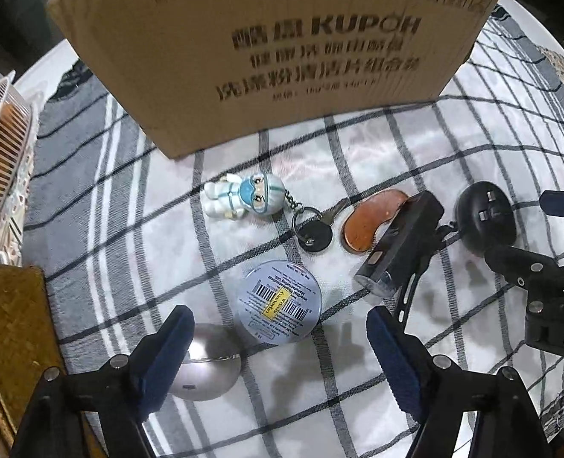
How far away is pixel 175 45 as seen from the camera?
0.287ft

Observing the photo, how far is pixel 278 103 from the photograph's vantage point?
0.508 ft

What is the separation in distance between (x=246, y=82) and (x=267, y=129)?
0.059m

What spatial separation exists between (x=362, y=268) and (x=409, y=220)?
41mm

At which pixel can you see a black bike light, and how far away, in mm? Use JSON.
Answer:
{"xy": [404, 248], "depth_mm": 138}

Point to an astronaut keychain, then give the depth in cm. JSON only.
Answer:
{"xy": [244, 197], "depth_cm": 15.3}

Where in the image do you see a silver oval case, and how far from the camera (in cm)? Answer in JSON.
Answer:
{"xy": [204, 369], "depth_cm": 12.9}

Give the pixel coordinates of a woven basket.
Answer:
[5, 325]

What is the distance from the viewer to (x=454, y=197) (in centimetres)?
17.0

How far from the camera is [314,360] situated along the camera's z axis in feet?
0.500

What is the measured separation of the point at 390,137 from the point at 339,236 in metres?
0.090

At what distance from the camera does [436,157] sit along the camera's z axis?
177mm

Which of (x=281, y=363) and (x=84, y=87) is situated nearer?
(x=281, y=363)

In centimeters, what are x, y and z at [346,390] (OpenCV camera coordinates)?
(4.3, 10.7, 14.6)

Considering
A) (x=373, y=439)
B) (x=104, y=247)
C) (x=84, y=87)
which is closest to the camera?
(x=373, y=439)

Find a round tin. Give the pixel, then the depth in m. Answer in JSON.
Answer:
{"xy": [279, 300], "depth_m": 0.144}

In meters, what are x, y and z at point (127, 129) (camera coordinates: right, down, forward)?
(-0.140, -0.092, 0.197)

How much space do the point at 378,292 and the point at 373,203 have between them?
0.057 m

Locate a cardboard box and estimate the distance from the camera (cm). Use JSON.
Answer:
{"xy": [283, 43], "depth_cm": 10.5}

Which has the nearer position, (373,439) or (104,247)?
(373,439)

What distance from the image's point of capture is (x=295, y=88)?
143 mm

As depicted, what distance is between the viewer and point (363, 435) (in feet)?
0.450

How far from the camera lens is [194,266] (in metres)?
0.168
